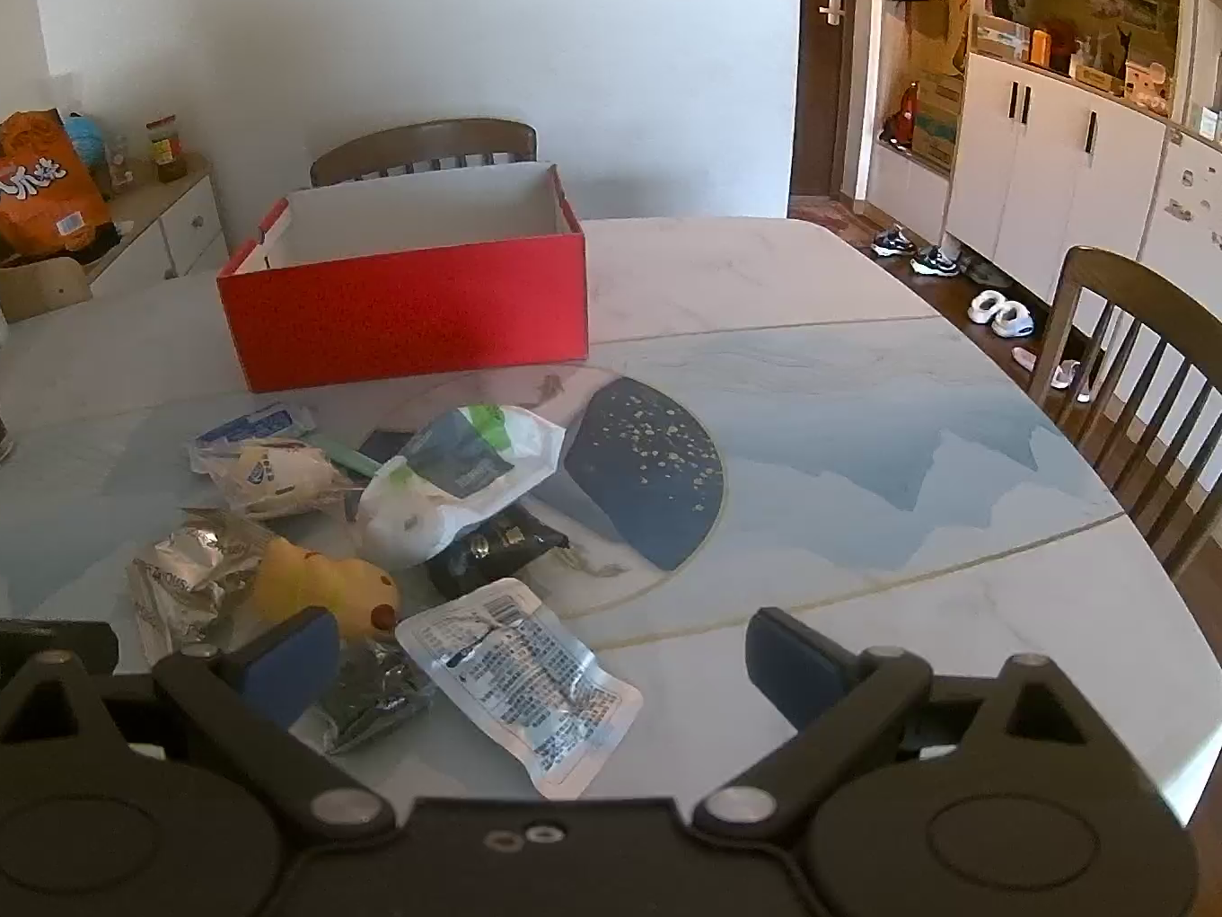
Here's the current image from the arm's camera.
(1) A tally swapped the sizes of the two items. Which item, the white plastic bag @ (473, 462) or the red box @ (459, 267), did it record as the small one?
Solution: the red box
(2) If held right in front of the wrist camera, which would block less of the view, the white plastic bag @ (473, 462) or the red box @ (459, 267)?
Solution: the white plastic bag
(3) A vertical line starts at the photo's centre and slides sideways. To cross the yellow plush toy @ (299, 579) before reaching a side edge, which way should it slide, right or left?
Solution: left
(4) If the photo were rotated 360 degrees, which side would the yellow plush toy @ (299, 579) end up on, left or right?
Solution: left
